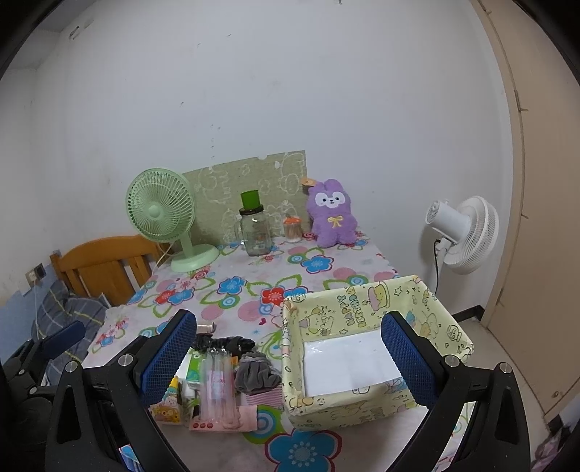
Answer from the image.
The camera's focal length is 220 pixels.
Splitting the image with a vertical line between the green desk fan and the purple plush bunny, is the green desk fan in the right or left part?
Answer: left
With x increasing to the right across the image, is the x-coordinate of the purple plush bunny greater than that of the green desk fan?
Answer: yes
